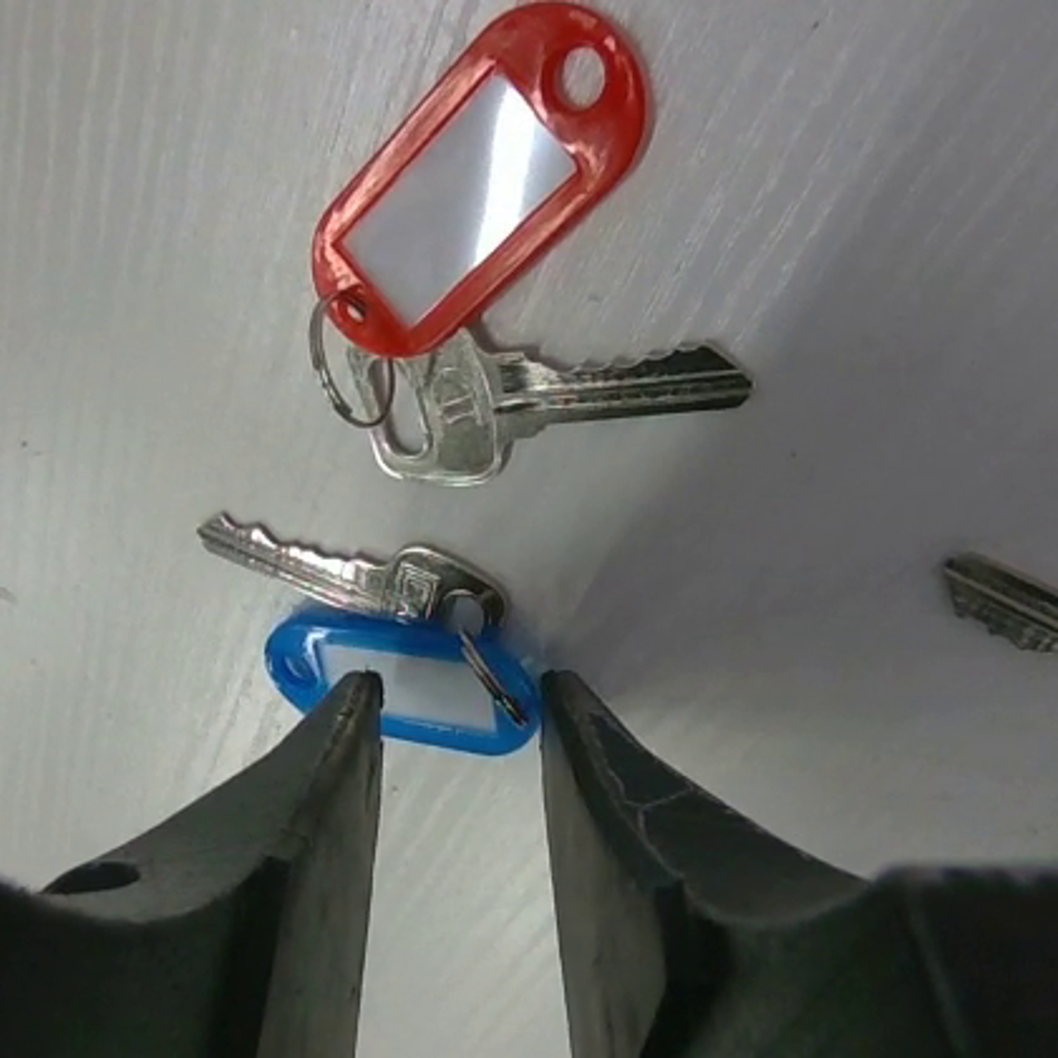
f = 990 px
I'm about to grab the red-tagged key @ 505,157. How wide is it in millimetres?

The red-tagged key @ 505,157: about 22 mm.

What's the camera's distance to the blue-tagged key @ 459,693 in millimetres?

160 mm or so.

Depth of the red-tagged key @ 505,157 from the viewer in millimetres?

I'd estimate 113 mm.

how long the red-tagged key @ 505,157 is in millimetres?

It measures roughly 49 mm.

